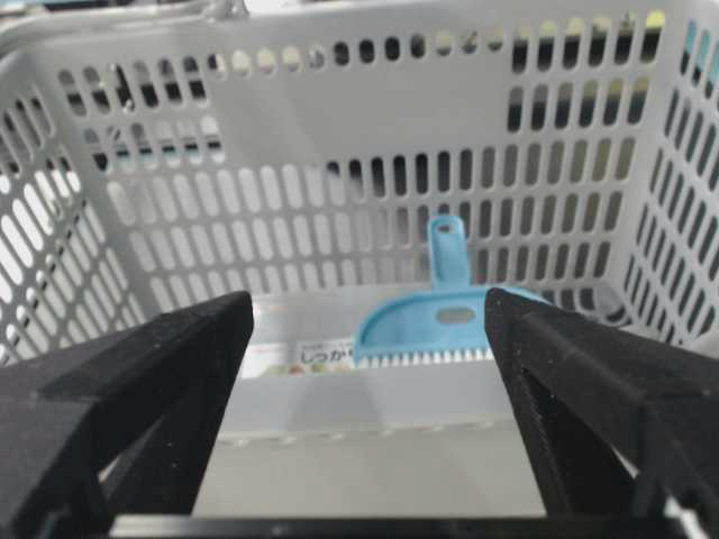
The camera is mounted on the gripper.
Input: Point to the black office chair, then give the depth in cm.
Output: This photo doesn't show any black office chair.
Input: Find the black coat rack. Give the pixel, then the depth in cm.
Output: There isn't a black coat rack in this view.
